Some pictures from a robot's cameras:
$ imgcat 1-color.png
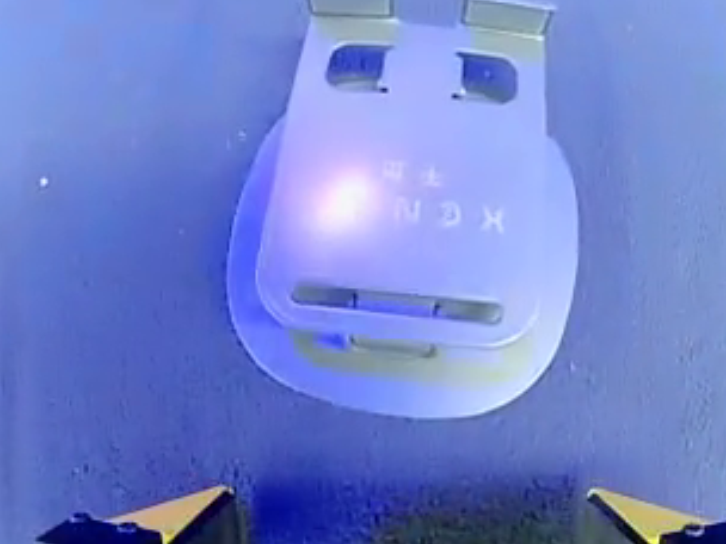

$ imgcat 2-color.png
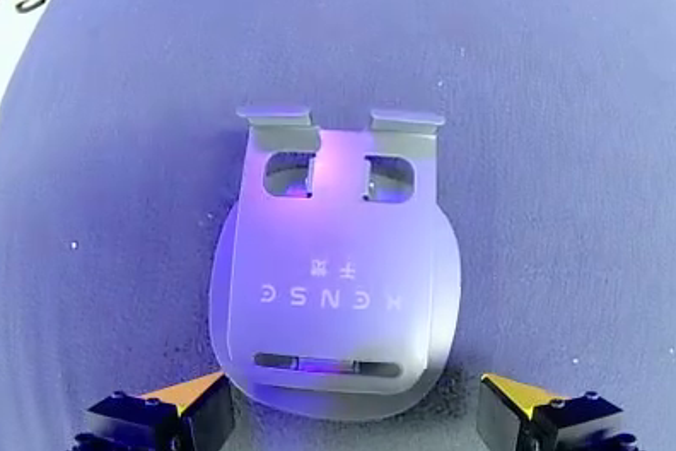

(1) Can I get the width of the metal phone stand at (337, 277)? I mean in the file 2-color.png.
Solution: 8.3 cm.
